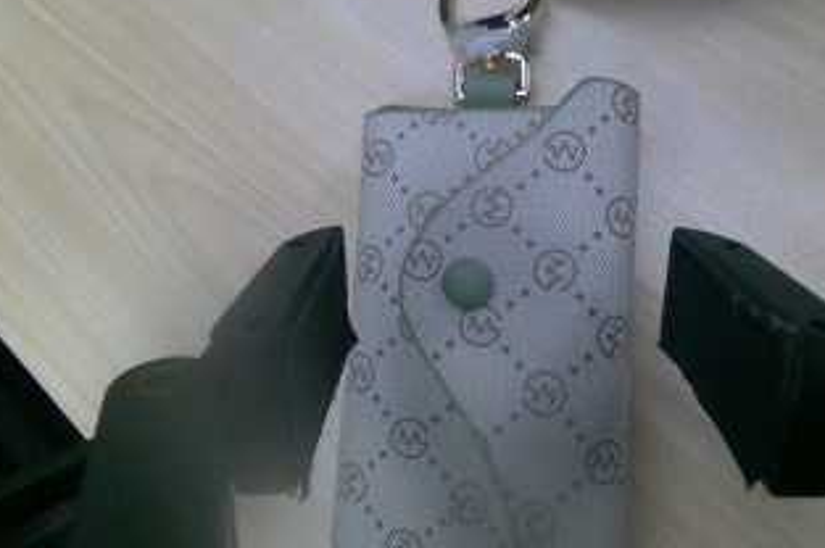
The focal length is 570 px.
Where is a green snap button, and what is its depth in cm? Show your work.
Position in the image: (470, 277)
Opposite edges: (441, 284), (494, 284)
Span in the image = 494 − 441 = 53 px
Physical span ≈ 1.1 cm
Distance = focal length × physical span ÷ span in the image = 570 × 1.1 ÷ 53 = 11.8 cm
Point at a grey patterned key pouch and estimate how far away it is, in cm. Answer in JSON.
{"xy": [486, 430], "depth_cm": 11.2}
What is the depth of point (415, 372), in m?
0.121
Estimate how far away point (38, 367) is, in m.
0.171
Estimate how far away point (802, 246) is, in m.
0.128
